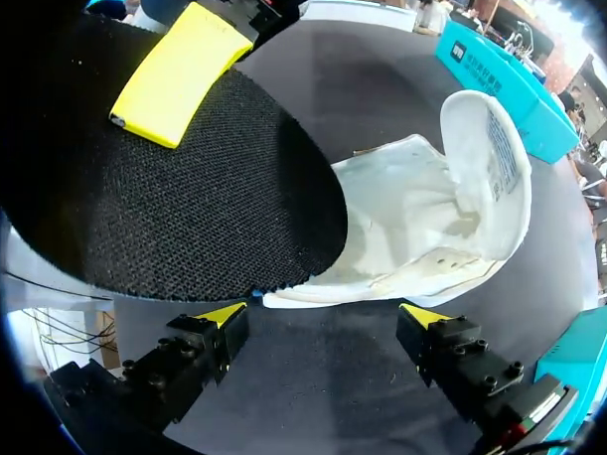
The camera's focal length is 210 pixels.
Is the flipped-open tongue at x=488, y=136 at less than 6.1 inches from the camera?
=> yes
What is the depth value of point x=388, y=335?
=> 6.7 inches
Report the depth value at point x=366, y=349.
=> 6.6 inches
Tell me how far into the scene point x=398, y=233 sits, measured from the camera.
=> 6.8 inches
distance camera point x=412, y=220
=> 6.7 inches
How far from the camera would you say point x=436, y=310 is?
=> 6.7 inches
